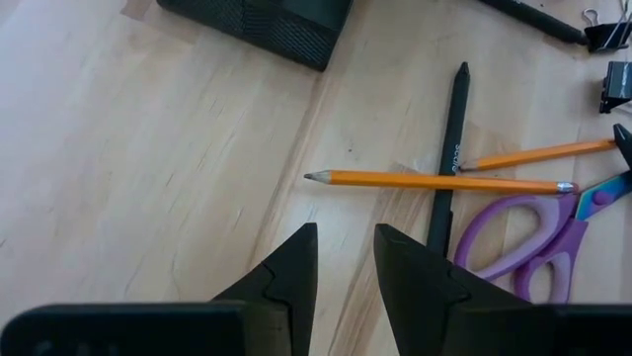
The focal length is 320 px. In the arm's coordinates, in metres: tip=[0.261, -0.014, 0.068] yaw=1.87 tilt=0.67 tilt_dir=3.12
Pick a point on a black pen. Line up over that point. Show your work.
Black pen: pixel (437, 243)
Spot straight below the gripper: (308, 251)
Gap right in the image ≈ 0.074 m
Gap up in the image ≈ 0.005 m
Image right, in the arm's axes = (cos(yaw), sin(yaw)) = (cos(1.87), sin(1.87)) = (-0.295, 0.956)
Image up, in the arm's axes = (-sin(yaw), cos(yaw)) = (-0.956, -0.295)
Move = gap right * image right + gap up * image up = 0.074 * (-0.295, 0.956) + 0.005 * (-0.956, -0.295) = (-0.027, 0.069) m
Target = tip + move = (0.261, -0.014) + (-0.027, 0.069) = (0.234, 0.055) m
Length of the move = sqrt((-0.027)^2 + 0.069^2) = 0.074 m
Lined up before the move (within 0.02 m)? 0.074 >= 0.02, so no
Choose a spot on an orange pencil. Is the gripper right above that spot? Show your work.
Orange pencil: pixel (330, 177)
Spot straight below the gripper: (308, 251)
Gap right in the image ≈ 0.006 m
Gap up in the image ≈ 0.035 m
Image right, in the arm's axes = (cos(yaw), sin(yaw)) = (cos(1.87), sin(1.87)) = (-0.295, 0.956)
Image up, in the arm's axes = (-sin(yaw), cos(yaw)) = (-0.956, -0.295)
Move = gap right * image right + gap up * image up = 0.006 * (-0.295, 0.956) + 0.035 * (-0.956, -0.295) = (-0.035, -0.005) m
Target = tip + move = (0.261, -0.014) + (-0.035, -0.005) = (0.226, -0.019) m
Length of the move = sqrt((-0.035)^2 + (-0.005)^2) = 0.035 m
Lined up (within 0.02 m)? 0.035 >= 0.02, so no
